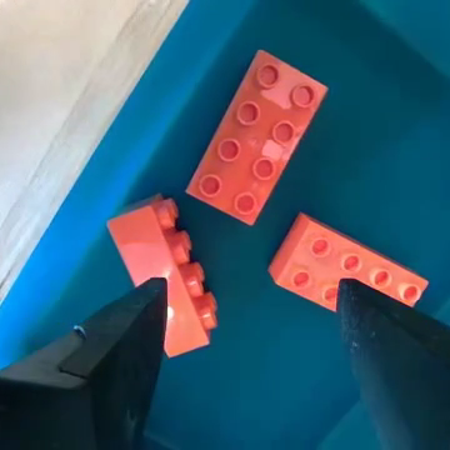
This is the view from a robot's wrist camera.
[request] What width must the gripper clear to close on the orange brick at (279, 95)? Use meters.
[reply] 0.031 meters
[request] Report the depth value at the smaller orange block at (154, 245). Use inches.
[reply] 6.4 inches
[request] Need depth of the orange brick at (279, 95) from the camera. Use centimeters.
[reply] 16.0 centimeters
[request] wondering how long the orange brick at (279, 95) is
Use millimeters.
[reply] 62 millimeters
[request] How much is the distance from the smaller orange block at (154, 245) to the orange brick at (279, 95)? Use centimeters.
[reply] 7.8 centimeters
